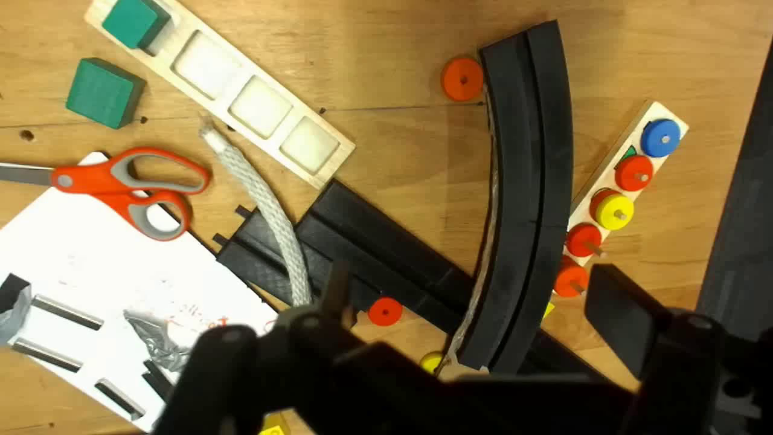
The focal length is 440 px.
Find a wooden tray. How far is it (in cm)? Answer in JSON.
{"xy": [223, 99], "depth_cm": 36.8}
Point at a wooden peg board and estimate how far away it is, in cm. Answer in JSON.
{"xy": [584, 211], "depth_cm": 46.0}
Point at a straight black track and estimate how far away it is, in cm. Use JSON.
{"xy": [387, 241], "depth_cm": 43.6}
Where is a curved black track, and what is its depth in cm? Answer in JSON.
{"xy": [526, 199], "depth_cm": 40.3}
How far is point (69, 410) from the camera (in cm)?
45.5
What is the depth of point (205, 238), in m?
0.411
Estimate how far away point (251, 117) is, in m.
0.379
